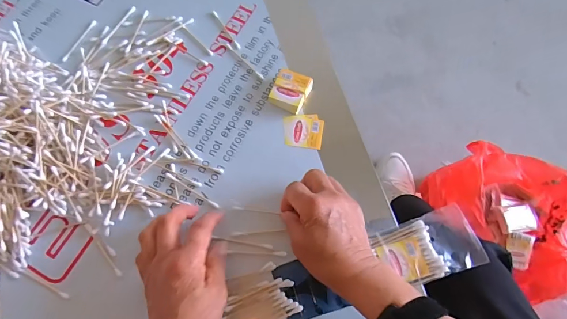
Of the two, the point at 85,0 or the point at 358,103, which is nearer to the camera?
the point at 85,0

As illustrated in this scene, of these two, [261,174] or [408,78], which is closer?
[261,174]

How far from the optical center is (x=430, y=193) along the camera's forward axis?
0.78 m

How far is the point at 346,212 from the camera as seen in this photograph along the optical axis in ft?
1.12

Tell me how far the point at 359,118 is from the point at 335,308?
694 mm

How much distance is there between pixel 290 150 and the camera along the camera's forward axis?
429 millimetres

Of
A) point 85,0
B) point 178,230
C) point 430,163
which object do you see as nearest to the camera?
point 178,230

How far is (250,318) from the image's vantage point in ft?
1.19

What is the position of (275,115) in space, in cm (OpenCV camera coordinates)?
(-1.0, -5.5, 44.4)

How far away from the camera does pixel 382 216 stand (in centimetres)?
40.4

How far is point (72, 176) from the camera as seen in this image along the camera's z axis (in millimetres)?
411

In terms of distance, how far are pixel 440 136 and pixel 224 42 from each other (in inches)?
26.58

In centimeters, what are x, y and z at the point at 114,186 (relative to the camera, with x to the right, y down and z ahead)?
(-18.8, 3.1, 39.8)

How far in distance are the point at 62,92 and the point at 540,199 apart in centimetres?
90.3

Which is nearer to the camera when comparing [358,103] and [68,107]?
[68,107]

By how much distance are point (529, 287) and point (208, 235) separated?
688 millimetres

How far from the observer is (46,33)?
1.621 ft

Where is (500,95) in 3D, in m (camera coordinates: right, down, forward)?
(0.595, -0.175, 0.977)

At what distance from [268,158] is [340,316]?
190 mm

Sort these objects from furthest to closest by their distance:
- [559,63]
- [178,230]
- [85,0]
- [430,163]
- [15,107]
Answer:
[559,63], [430,163], [85,0], [15,107], [178,230]

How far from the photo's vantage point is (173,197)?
41.2cm

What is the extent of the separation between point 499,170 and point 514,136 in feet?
1.02

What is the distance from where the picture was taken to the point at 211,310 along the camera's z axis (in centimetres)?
30.8
